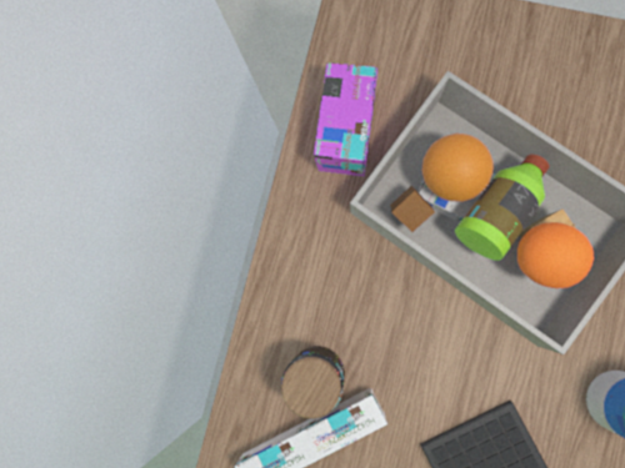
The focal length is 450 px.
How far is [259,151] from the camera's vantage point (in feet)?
4.548

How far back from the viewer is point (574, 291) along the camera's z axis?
0.571 metres

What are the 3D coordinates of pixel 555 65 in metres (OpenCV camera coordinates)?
(0.331, -0.229, 0.618)

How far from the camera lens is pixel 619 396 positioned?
499 mm

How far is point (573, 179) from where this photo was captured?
565mm

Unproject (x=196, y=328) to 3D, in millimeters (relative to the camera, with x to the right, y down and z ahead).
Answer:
(-310, 256, 1204)

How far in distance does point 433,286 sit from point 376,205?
0.436 feet

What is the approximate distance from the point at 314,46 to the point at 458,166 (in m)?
0.291

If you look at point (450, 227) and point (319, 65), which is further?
point (319, 65)

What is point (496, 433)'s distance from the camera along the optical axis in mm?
550

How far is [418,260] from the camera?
0.592 m

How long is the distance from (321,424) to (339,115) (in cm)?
38.3

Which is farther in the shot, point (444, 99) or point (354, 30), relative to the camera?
point (354, 30)

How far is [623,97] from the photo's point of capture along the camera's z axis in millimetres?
604

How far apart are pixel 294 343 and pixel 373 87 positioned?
0.346 metres

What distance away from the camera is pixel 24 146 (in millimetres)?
500
